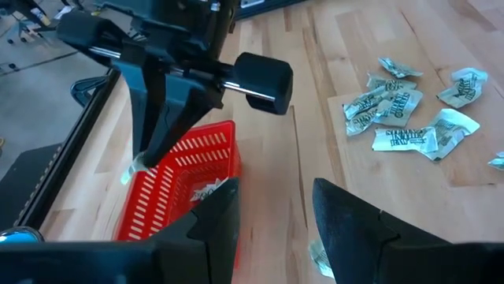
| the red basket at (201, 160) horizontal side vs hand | left |
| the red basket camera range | 318 millimetres |
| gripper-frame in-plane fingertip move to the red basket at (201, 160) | left 76 millimetres, down 72 millimetres |
